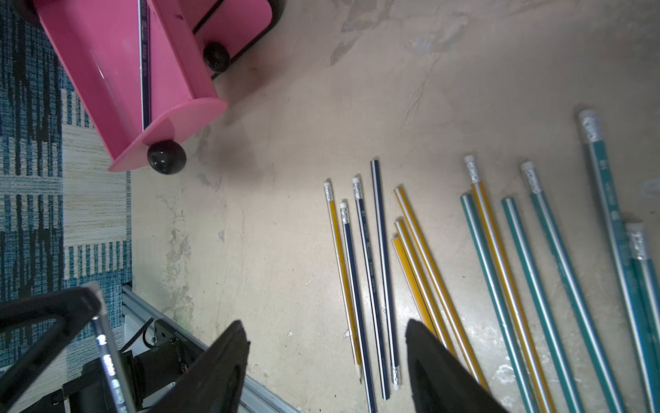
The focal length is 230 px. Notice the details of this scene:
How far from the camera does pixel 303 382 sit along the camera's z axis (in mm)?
269

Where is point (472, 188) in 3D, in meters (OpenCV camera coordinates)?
(0.107, -0.011, 0.170)

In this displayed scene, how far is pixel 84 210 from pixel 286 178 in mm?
584

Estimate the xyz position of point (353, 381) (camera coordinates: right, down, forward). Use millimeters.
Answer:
(28, 165, 233)

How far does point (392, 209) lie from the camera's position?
0.677 feet

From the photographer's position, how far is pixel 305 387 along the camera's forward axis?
0.879ft

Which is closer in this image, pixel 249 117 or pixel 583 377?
pixel 583 377

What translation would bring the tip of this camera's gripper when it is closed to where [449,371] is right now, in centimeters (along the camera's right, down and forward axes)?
(3.5, -0.5, -2.8)

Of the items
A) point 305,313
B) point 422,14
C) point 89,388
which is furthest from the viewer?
point 89,388

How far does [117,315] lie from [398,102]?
0.807 meters

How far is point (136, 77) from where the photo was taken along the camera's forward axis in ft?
0.758

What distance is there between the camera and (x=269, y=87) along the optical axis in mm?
287

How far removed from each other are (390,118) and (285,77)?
14.2 centimetres

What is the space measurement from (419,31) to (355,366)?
0.937 feet

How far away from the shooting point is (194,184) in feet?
1.295

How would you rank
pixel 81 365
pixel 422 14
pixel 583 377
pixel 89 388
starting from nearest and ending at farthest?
pixel 583 377
pixel 422 14
pixel 89 388
pixel 81 365

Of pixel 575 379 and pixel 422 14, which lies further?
pixel 422 14

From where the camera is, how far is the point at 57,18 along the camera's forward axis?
0.230m

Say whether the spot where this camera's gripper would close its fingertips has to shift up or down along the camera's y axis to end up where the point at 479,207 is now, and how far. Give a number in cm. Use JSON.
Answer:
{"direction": "up", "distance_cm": 4.9}

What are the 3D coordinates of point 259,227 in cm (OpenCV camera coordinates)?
(-8.7, 2.8, 30.4)

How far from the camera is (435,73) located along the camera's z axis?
0.604 ft

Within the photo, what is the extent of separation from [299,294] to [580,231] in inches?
9.40

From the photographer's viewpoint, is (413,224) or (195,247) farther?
(195,247)

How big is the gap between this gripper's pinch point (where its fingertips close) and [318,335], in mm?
181

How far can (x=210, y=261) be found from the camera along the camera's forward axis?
1.218 feet

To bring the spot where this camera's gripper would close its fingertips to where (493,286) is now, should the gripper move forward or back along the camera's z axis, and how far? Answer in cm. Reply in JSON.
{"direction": "forward", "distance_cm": 6.6}

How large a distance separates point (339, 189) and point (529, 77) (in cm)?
16.0
